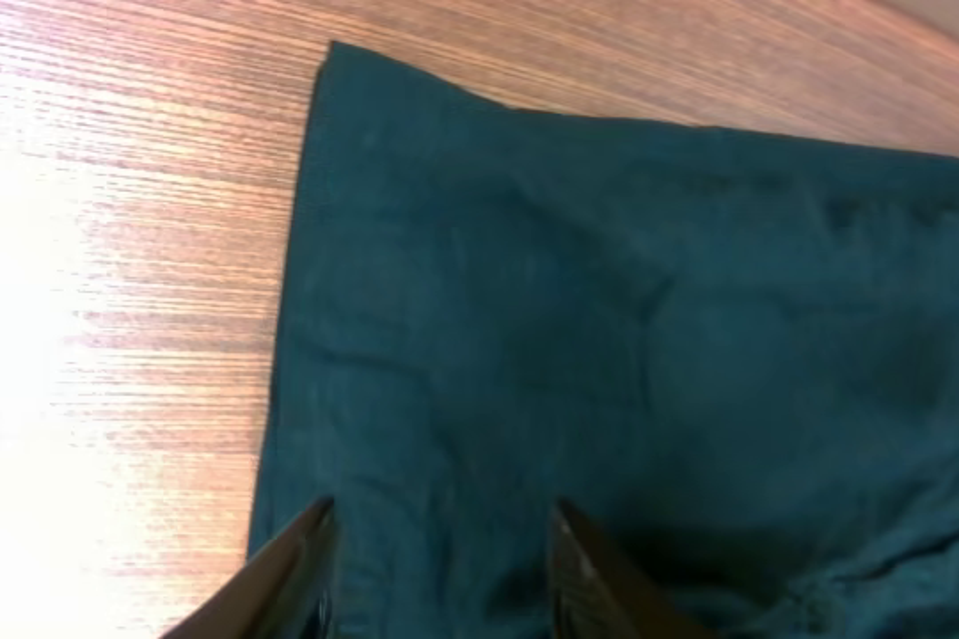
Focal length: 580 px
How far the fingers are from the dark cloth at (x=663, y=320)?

24.1 cm

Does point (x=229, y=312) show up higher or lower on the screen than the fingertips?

higher

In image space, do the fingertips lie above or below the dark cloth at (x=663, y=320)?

below

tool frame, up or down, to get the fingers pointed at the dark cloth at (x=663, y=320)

down

